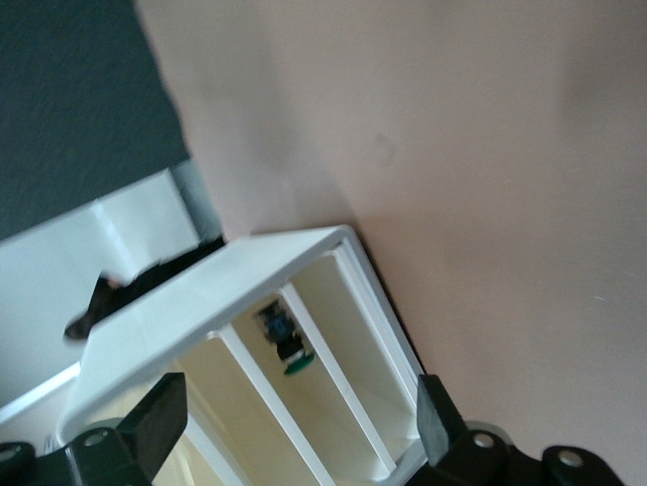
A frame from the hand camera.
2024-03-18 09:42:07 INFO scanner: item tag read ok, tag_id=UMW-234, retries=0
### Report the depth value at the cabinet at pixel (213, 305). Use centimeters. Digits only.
36.1

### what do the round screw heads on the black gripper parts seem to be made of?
shiny metal

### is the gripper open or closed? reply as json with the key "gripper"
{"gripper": "open"}

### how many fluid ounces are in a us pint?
16 fluid ounces

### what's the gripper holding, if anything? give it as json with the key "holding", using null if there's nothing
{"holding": null}

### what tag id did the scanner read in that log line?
the tag id it read was UMW-234.

